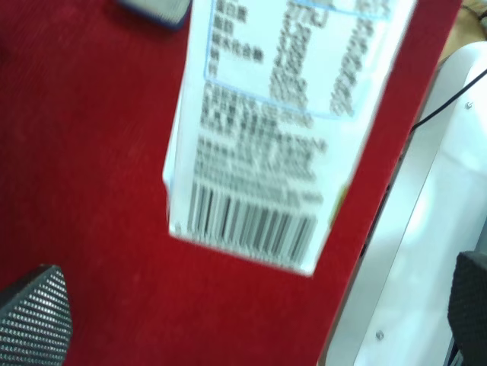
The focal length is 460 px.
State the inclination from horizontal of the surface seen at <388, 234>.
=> 5°
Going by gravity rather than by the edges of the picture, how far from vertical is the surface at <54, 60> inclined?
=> 90°
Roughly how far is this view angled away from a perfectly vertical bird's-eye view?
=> 9°
